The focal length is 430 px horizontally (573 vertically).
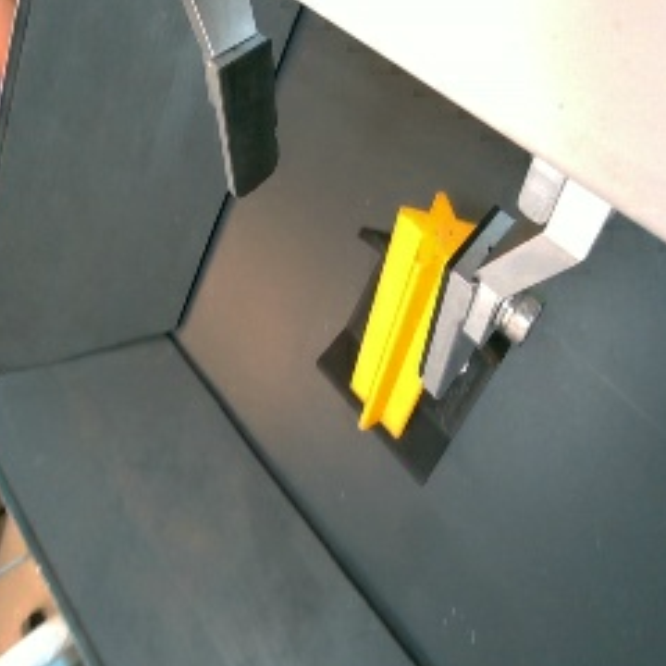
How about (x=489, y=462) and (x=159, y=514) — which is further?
(x=159, y=514)

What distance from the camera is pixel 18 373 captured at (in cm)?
48.1

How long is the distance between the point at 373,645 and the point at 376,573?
0.047 meters

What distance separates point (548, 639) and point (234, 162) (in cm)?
36.9

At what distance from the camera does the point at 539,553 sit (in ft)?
1.145

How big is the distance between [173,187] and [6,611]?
226.5cm

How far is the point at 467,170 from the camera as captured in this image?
1.158 feet

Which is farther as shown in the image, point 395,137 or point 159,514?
point 159,514

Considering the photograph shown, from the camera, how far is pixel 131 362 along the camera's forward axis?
1.615 ft

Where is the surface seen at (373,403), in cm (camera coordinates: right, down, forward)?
(3.0, 4.1, 33.2)

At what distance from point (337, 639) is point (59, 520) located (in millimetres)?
290

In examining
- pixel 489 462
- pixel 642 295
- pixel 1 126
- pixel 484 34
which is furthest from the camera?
pixel 1 126

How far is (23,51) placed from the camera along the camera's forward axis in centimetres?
37.1

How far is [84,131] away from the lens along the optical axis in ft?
1.325

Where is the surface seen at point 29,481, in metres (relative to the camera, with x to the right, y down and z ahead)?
(-0.317, 0.116, 0.435)

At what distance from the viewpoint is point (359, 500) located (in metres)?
0.417

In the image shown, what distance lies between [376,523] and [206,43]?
35.3 centimetres

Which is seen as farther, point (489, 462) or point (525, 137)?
point (489, 462)

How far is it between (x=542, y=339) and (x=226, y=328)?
1.016 feet

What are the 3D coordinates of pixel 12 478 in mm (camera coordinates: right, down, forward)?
(-336, 115, 435)

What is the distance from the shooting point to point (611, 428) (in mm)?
322

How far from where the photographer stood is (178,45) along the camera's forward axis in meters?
0.391

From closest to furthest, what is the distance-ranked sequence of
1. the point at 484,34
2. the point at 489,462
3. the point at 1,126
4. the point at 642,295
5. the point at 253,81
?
the point at 484,34, the point at 253,81, the point at 642,295, the point at 489,462, the point at 1,126
